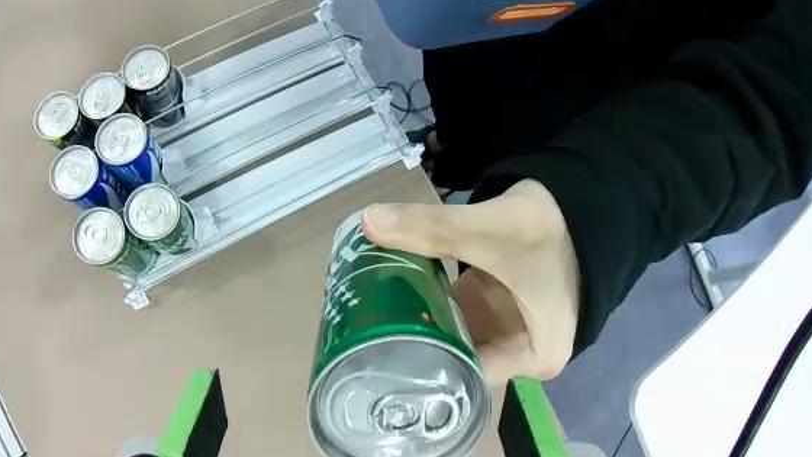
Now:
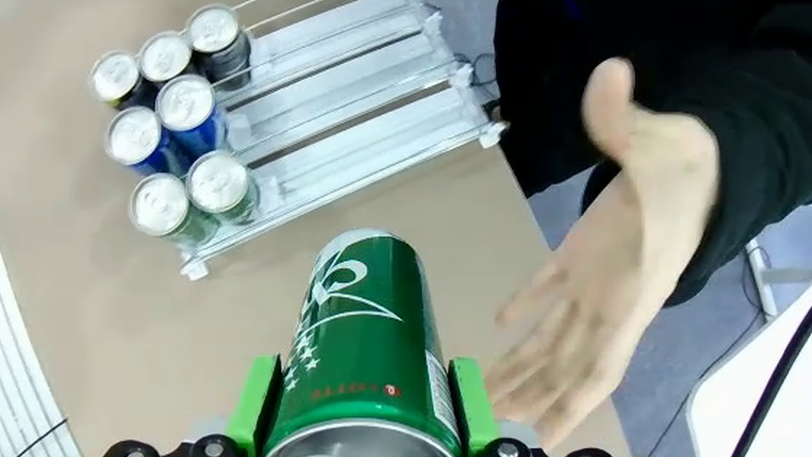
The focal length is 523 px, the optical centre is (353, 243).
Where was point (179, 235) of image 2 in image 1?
[119, 266]
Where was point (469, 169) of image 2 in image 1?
[394, 189]
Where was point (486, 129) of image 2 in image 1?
[408, 151]
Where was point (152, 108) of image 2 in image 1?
[92, 145]
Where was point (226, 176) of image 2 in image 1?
[161, 205]
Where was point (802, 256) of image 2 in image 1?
[751, 251]
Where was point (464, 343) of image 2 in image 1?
hidden
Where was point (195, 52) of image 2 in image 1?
[129, 92]
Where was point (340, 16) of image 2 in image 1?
[266, 51]
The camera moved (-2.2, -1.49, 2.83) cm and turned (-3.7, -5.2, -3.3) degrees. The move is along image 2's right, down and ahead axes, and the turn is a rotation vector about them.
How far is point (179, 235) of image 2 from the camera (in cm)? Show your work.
In image 1: (119, 266)
Lens distortion: too large to triangulate
Estimated depth ≈ 44.1 cm
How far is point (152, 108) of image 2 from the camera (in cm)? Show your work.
In image 1: (92, 145)
Lens distortion: too large to triangulate
Estimated depth ≈ 50.5 cm
